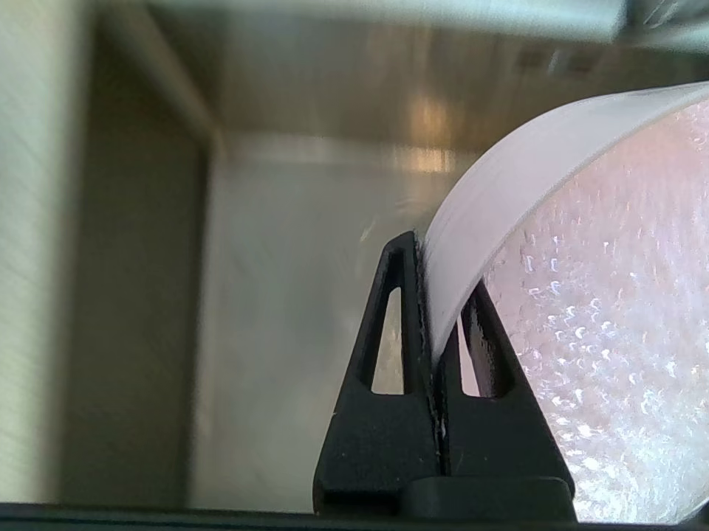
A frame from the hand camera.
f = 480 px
Q: Quick sanity check: the spot at <12, 234> more than 4 inches out from the camera? (Y/N)
A: Y
Q: Is it more than 20 inches from the camera to the spot at <145, 400>? (Y/N)
A: N
Q: Is the spot at <3, 425> nearer the camera than the spot at <313, 161>, or is it the reverse?
A: The spot at <3, 425>
Q: What's the depth to the spot at <22, 63>, in inches? Roughly is fine.
A: Around 8 inches
Q: distance from camera to the spot at <71, 192>, in inches? Roughly is fine.
A: Around 9 inches
Q: Would you say the spot at <237, 423> lies more than 8 inches from where the camera is? (Y/N)
A: Y
